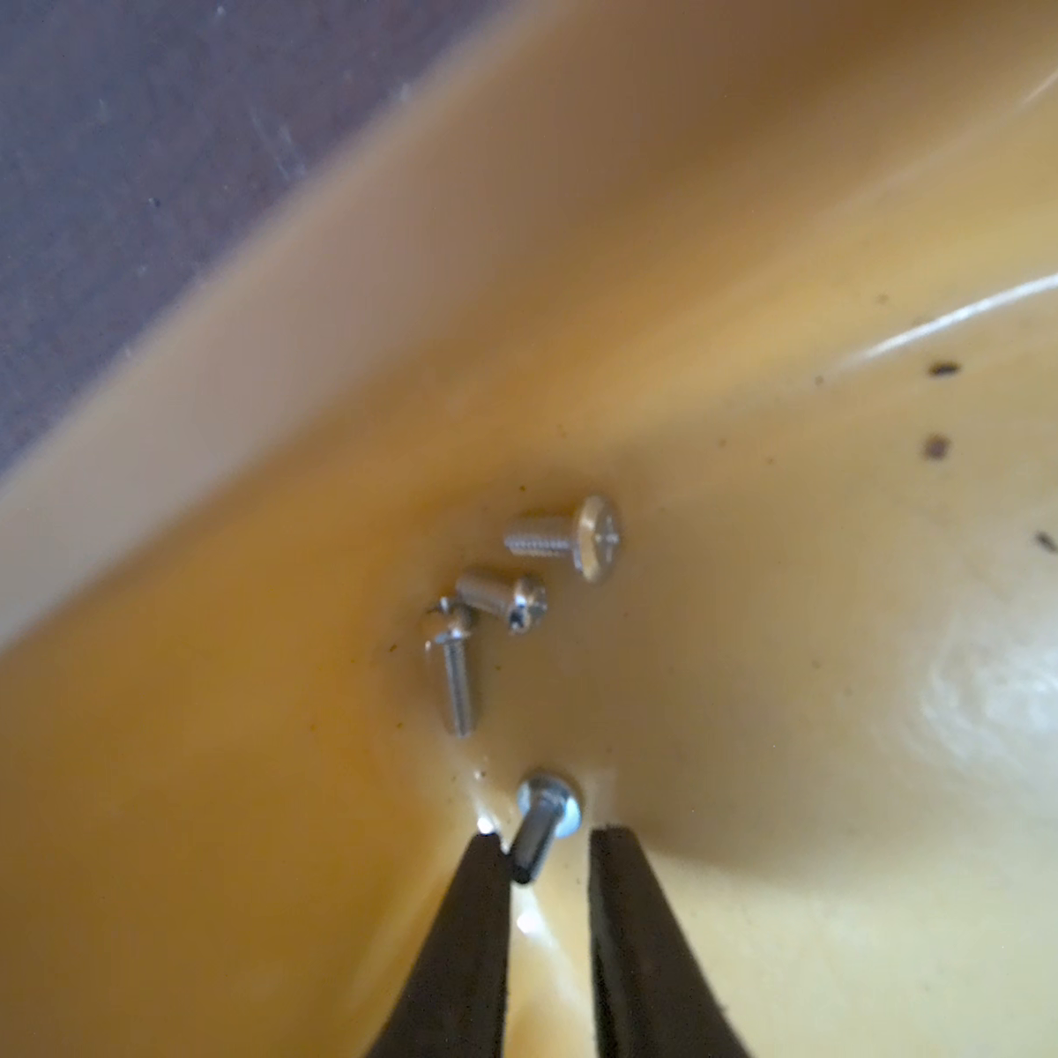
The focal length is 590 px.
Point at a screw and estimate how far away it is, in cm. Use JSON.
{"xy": [584, 538], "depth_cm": 8.2}
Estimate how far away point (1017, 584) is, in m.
0.07
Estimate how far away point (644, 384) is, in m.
0.08
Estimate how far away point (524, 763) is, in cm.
10.0
